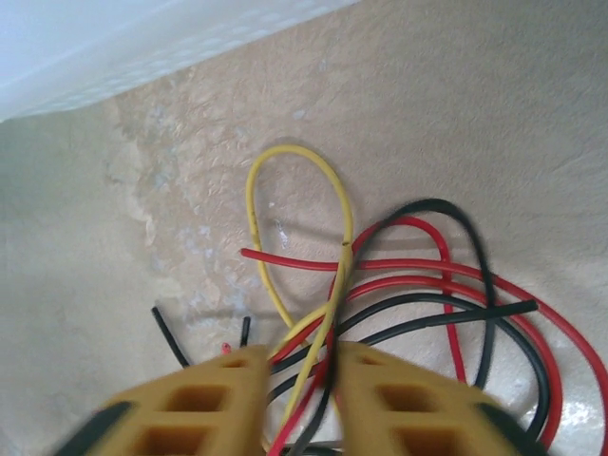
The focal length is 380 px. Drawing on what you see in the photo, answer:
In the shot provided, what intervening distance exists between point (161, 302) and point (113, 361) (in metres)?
0.054

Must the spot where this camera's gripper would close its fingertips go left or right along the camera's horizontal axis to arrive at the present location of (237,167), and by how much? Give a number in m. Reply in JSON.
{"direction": "left", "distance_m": 0.027}

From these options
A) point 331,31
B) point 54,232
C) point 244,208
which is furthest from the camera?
point 54,232

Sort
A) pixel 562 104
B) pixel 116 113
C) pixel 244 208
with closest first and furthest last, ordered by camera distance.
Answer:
pixel 562 104, pixel 244 208, pixel 116 113

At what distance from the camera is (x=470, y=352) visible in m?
0.130

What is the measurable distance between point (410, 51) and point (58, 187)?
18.8 centimetres

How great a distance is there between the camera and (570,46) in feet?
0.352

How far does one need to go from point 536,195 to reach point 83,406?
0.255 meters

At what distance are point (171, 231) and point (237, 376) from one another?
115 millimetres

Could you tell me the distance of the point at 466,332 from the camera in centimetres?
12.9

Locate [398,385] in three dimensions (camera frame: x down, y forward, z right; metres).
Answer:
(0.031, 0.072, 0.019)

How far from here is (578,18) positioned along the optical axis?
106 mm

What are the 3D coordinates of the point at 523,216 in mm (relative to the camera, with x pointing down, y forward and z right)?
(-3, 118, 70)

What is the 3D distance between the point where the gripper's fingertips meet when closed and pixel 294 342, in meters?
0.056

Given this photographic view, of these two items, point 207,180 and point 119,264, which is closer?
point 207,180

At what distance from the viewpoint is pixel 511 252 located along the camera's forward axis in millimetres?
121

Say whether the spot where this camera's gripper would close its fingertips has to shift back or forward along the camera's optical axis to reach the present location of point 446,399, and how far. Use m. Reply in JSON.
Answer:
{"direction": "back", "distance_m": 0.029}

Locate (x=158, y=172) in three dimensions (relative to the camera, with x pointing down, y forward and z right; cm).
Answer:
(-2.5, 17.2, -6.6)

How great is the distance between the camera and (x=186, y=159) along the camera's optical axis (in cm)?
16.5

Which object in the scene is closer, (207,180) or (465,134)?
(465,134)

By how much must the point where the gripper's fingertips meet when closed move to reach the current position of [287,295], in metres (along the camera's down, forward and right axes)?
(-0.005, 0.061, -0.007)

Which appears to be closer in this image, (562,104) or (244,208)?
(562,104)

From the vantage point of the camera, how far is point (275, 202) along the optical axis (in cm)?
15.1

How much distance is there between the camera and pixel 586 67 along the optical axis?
10.6 cm

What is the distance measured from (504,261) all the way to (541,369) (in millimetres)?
36

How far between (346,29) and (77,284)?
0.618 feet

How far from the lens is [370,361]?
0.266ft
